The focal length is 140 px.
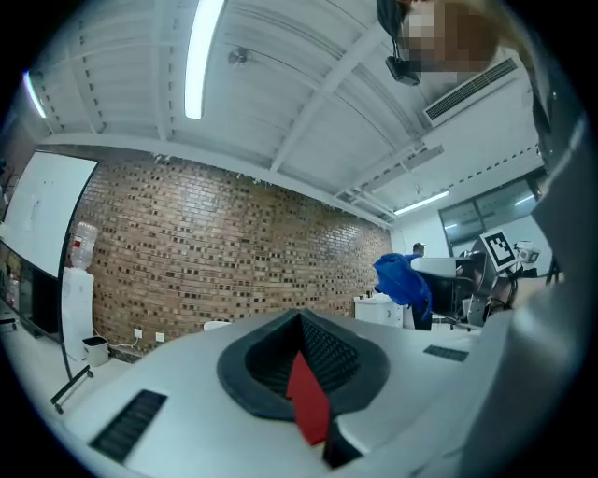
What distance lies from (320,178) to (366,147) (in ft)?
3.464

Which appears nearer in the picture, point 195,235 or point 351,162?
point 195,235

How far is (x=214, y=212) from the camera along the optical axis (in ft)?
5.180

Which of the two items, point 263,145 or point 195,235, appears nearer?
point 195,235

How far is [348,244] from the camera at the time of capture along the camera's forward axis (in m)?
2.716

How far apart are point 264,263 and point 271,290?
353mm

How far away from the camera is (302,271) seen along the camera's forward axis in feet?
6.605

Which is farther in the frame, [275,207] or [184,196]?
[275,207]

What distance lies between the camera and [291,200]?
2.265 m

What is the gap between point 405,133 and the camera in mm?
1563

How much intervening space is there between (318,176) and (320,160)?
0.427m

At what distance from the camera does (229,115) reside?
1416 mm

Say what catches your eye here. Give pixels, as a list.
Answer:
- cloth (404,281)

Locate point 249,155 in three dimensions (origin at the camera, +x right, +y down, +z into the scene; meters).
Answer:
(-0.851, -1.398, 2.110)

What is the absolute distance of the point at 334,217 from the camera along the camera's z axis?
2.723 m

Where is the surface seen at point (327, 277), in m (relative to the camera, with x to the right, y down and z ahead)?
(0.434, 0.638, 2.226)

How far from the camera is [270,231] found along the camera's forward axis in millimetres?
1920

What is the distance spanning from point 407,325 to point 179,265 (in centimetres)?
405.7
